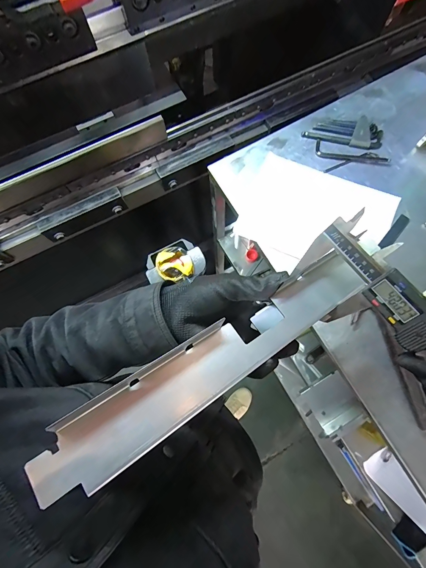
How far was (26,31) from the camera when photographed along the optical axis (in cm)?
34.5

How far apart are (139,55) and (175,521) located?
62.8 centimetres

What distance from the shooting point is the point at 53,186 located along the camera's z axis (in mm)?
608

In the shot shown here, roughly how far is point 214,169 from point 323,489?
1.462 meters

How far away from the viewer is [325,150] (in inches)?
25.04

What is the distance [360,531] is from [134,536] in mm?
1394

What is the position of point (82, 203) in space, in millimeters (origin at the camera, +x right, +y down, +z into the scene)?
(-307, -190, 662)

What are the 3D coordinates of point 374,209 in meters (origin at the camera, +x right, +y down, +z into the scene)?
(0.341, -0.158, 0.595)

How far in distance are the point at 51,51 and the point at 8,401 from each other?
1.437 ft

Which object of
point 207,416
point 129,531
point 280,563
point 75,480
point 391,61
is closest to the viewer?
point 75,480

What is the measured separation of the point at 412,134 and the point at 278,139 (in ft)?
1.002

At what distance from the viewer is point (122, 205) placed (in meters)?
0.694

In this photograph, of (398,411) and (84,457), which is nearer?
(84,457)

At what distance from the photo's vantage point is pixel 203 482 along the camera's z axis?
1.025ft

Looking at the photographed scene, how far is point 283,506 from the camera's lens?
1.326 metres

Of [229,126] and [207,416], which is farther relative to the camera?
[229,126]

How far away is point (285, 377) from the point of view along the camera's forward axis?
139.0cm

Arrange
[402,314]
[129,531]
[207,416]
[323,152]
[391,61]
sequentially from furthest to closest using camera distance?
[391,61]
[323,152]
[207,416]
[402,314]
[129,531]

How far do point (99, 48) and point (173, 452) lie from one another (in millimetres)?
556

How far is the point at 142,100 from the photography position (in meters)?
0.860

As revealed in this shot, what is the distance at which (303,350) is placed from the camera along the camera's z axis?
867 millimetres

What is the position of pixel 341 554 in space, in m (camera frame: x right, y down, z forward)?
(0.523, 1.098, 1.138)

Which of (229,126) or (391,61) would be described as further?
(391,61)
